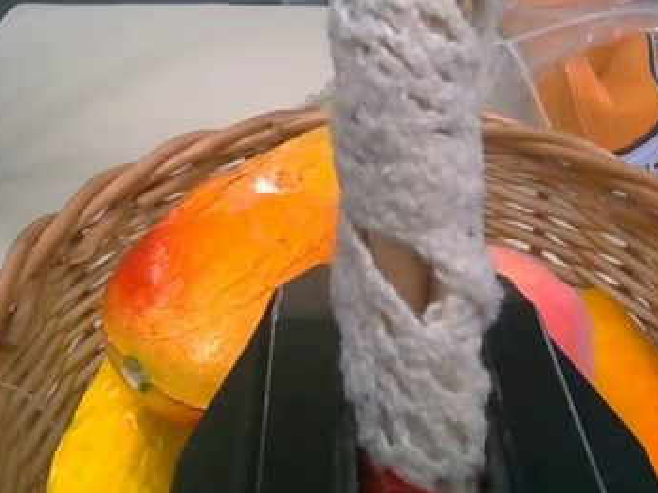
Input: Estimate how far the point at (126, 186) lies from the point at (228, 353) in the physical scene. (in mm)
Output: Around 71 mm
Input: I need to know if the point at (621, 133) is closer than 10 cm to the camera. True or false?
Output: False
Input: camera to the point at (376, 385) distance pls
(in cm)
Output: Around 6.0 cm
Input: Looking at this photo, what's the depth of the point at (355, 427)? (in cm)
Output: Around 6.2 cm
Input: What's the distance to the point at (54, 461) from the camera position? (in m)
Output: Around 0.176 m
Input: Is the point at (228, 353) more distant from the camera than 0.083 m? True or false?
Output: True
